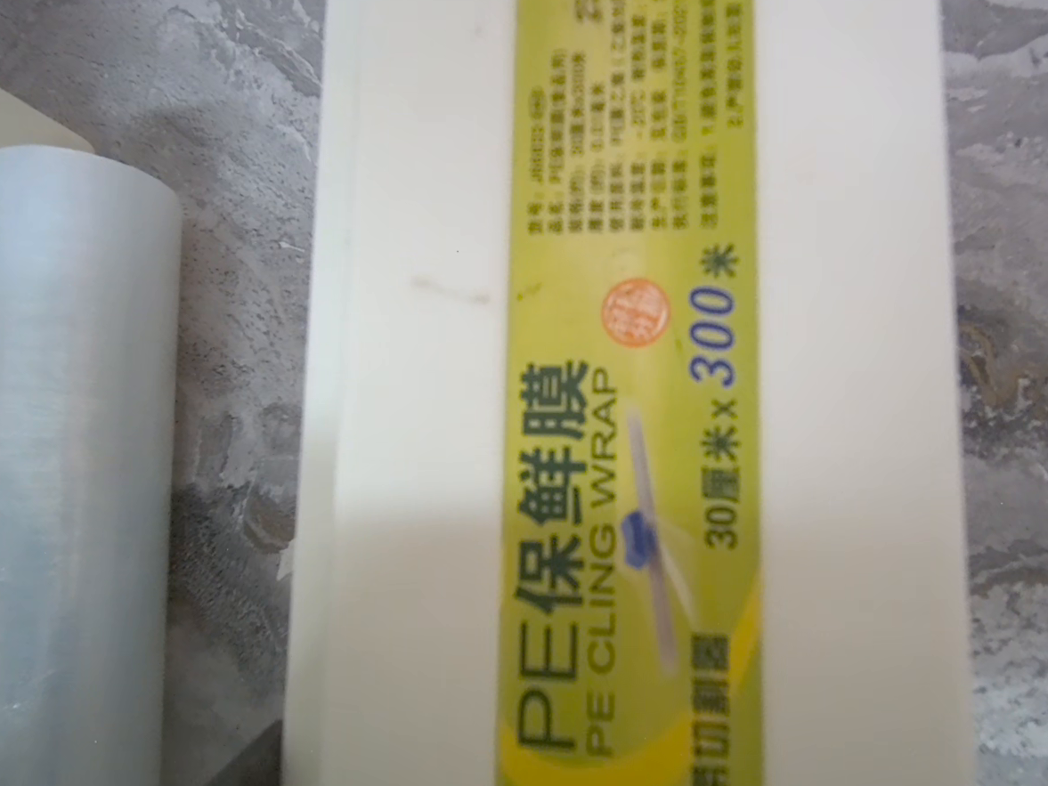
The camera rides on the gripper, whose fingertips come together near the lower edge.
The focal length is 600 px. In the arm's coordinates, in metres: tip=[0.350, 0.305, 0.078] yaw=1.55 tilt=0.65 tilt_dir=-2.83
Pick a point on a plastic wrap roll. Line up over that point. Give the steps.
Plastic wrap roll: at (56, 582)
Spot straight below the gripper: (587, 754)
Gap right in the image ≈ -0.148 m
Gap up in the image ≈ 0.017 m
Image right, in the arm's axes = (cos(yaw), sin(yaw)) = (cos(1.55), sin(1.55)) = (0.021, 1.000)
Image up, in the arm's axes = (-sin(yaw), cos(yaw)) = (-1.000, 0.021)
Move = gap right * image right + gap up * image up = -0.148 * (0.021, 1.000) + 0.017 * (-1.000, 0.021) = (-0.020, -0.148) m
New position = tip + move = (0.350, 0.305) + (-0.020, -0.148) = (0.330, 0.157) m
Length of the move = sqrt((-0.020)^2 + (-0.148)^2) = 0.149 m
Already lined up (within 0.02 m)? 0.149 >= 0.02, so no
